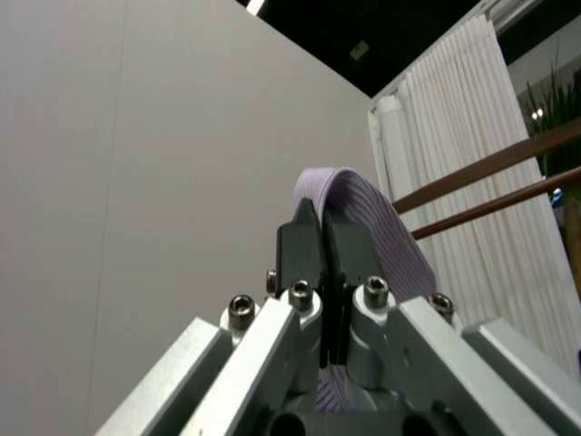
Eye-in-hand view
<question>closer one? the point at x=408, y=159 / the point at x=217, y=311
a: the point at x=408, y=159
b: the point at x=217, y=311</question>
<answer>b</answer>
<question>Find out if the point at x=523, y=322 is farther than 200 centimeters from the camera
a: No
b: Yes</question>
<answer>a</answer>
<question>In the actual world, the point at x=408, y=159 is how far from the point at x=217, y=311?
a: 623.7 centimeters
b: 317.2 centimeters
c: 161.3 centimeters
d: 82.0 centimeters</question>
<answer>d</answer>
